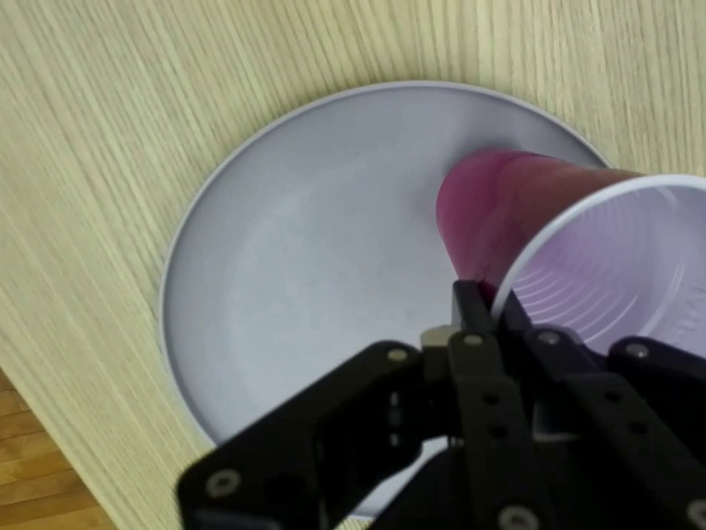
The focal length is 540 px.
is the surface at (521, 167) closer than 30 cm to the camera
Return JSON.
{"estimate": true}
What depth would a depth sensor at the camera report for the plate at pixel (321, 265) (cm)? Return JSON.
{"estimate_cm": 28.1}
What's the depth of the surface at (409, 169) in this frame (cm)? Return JSON.
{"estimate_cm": 26.1}
What distance is the cup at pixel (496, 213) from the camera at (cm)? Return JSON.
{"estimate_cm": 17.4}
What's farther from the viewpoint: the surface at (67, 453) or the surface at (69, 48)? Return JSON.
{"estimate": "surface at (67, 453)"}
Tell me by how much the surface at (359, 224) is farther from the camera than the surface at (486, 157). [cm] Return JSON.
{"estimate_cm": 3.9}
